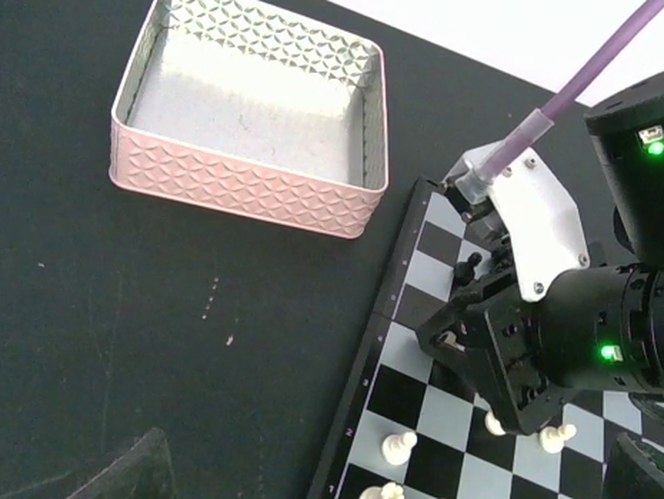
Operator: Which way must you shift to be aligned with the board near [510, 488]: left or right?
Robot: right
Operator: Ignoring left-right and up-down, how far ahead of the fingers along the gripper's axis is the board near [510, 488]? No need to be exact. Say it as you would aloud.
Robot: sixteen centimetres
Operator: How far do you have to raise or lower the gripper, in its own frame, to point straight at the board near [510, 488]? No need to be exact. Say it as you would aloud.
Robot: down seventeen centimetres
